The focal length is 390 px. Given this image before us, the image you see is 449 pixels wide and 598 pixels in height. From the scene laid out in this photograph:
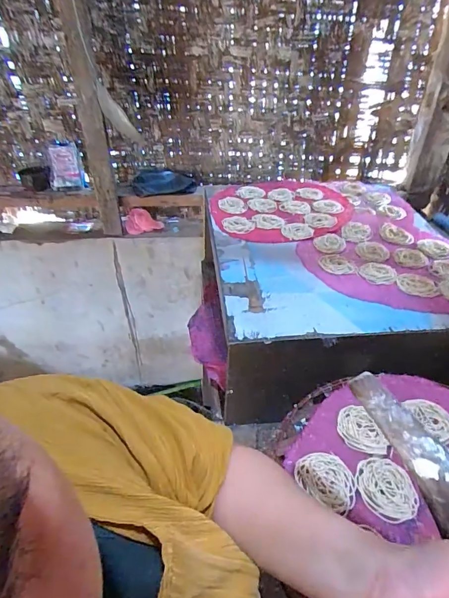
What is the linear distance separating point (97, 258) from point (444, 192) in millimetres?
1163

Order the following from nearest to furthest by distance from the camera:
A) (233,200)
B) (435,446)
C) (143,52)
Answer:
(435,446), (233,200), (143,52)

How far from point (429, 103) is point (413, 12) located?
0.794 ft

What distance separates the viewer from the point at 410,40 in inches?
43.61

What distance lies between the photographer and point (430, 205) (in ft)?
4.249

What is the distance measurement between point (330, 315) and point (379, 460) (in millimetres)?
247

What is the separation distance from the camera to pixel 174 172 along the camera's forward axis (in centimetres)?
127.3

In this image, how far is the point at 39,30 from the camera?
3.302ft

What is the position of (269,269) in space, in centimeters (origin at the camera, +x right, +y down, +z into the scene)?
(8.9, -6.0, 77.2)

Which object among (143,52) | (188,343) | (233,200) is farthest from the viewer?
(188,343)

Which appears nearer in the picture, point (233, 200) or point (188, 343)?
point (233, 200)

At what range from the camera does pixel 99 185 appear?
116.9cm

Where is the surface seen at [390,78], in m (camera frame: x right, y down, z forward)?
(0.500, -0.666, 1.166)

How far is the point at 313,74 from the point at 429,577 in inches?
49.67

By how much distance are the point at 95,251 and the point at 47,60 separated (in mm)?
553

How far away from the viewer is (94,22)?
102.6cm

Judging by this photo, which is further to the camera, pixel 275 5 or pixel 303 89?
pixel 303 89

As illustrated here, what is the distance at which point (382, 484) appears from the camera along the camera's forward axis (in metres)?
0.469

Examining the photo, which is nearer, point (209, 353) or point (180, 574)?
point (180, 574)

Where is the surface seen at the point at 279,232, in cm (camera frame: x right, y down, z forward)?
(12.6, -15.1, 88.4)

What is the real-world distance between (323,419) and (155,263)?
3.061ft

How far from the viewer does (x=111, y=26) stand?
3.409ft

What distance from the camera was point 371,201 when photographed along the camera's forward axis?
1.022 meters
